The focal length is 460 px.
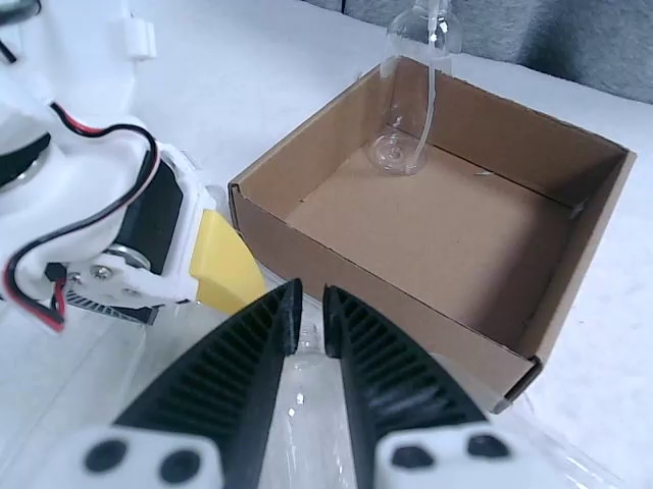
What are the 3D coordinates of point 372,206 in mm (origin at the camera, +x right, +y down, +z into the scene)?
(25, -26, 308)

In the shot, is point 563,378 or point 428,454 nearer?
point 428,454

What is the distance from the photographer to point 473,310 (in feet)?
0.856

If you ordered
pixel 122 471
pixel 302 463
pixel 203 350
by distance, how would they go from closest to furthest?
pixel 122 471 → pixel 203 350 → pixel 302 463

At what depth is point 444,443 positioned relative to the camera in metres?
0.078

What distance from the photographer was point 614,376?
24.0 cm

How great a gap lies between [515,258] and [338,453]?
0.162 metres

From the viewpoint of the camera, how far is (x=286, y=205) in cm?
29.4

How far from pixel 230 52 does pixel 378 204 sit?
22.7cm

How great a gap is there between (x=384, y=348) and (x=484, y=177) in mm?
253

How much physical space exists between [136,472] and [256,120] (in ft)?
1.067

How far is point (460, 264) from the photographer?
27.9 centimetres

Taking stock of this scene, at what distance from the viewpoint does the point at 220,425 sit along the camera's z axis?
86 millimetres

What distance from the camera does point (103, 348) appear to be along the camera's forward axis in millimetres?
225

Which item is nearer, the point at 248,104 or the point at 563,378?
the point at 563,378

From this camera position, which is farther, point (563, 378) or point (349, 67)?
point (349, 67)

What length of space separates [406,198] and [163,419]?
0.823 ft

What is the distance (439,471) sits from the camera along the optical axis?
72 millimetres

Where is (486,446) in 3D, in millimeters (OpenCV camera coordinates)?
(25, 34, 77)

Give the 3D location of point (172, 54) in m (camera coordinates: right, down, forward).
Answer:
(-0.147, -0.172, 0.417)

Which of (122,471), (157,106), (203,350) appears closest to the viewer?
(122,471)

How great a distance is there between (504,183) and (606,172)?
64 mm

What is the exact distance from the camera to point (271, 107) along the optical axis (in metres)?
0.378
